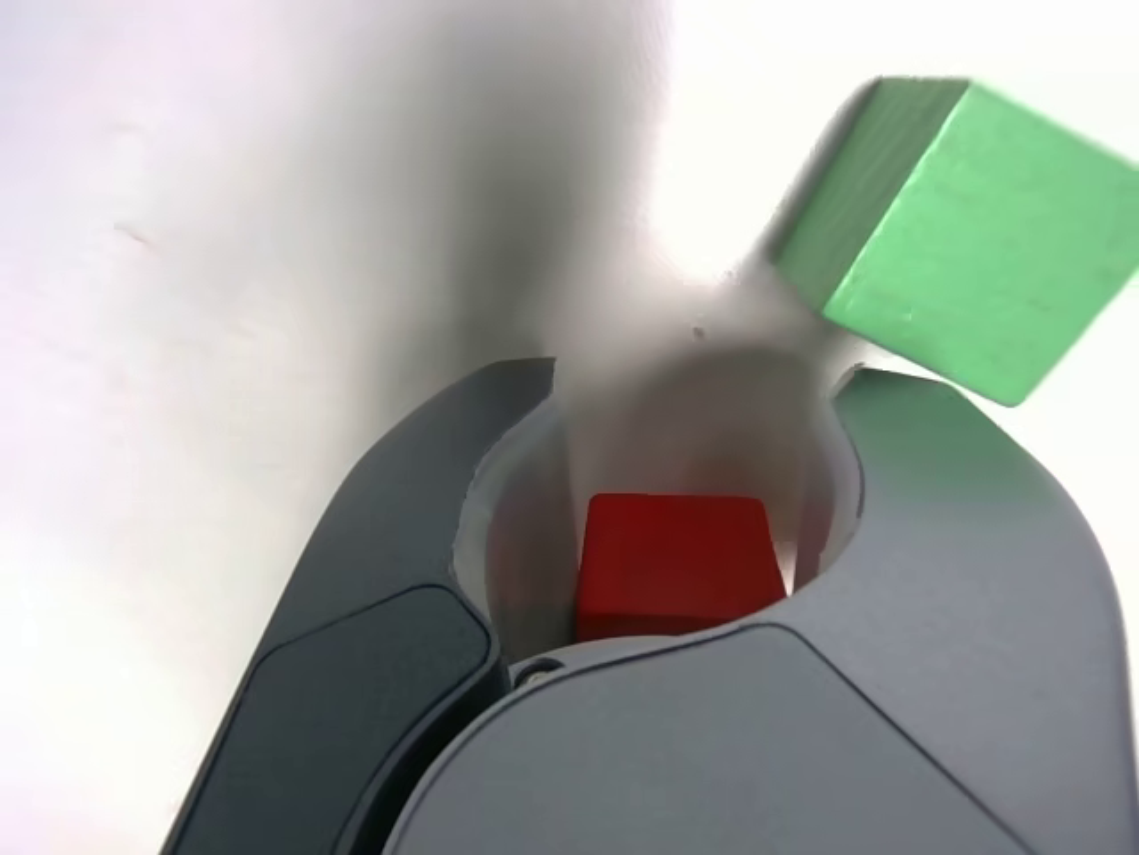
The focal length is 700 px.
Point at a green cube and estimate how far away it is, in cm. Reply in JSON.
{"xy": [963, 236], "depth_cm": 10.7}
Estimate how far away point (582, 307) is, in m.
0.16
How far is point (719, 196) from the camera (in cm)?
14.5
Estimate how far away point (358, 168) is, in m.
0.15
